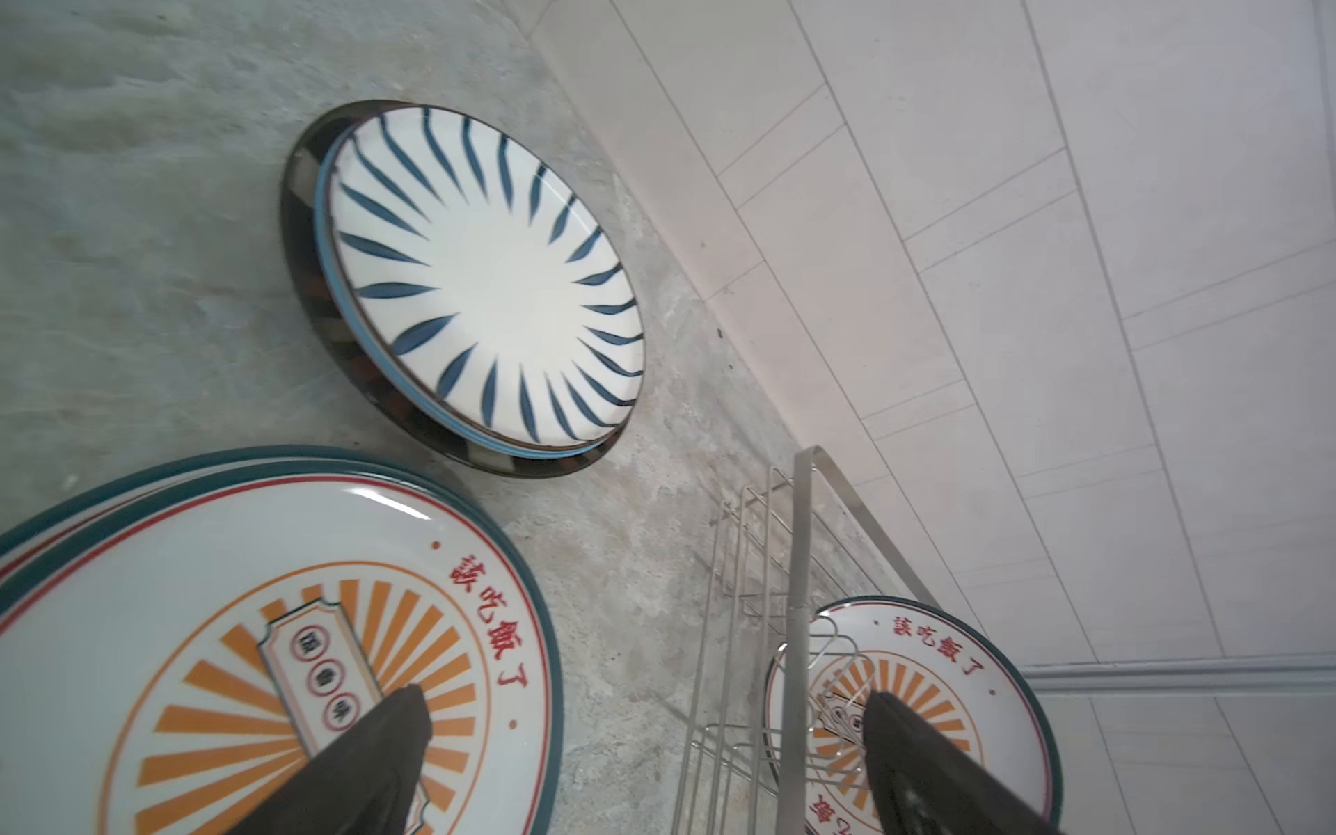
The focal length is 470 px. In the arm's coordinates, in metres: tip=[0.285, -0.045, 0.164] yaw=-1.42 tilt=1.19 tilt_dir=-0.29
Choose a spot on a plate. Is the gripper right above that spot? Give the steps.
Plate: at (280, 589)
Going straight down, the gripper lands at: (371, 714)
Gap right in the image ≈ -0.044 m
Gap up in the image ≈ 0.038 m
Image right, in the arm's axes = (cos(yaw), sin(yaw)) = (cos(-1.42), sin(-1.42)) = (0.150, -0.989)
Image up, in the arm's axes = (-sin(yaw), cos(yaw)) = (0.989, 0.150)
Move = gap right × image right + gap up × image up = -0.044 × (0.150, -0.989) + 0.038 × (0.989, 0.150) = (0.031, 0.049) m
Target = tip + move = (0.285, -0.045) + (0.031, 0.049) = (0.316, 0.004) m
Distance to move = √(0.031² + 0.049²) = 0.058 m
Lined up (within 0.02 m)? 0.058 ≥ 0.02, so no
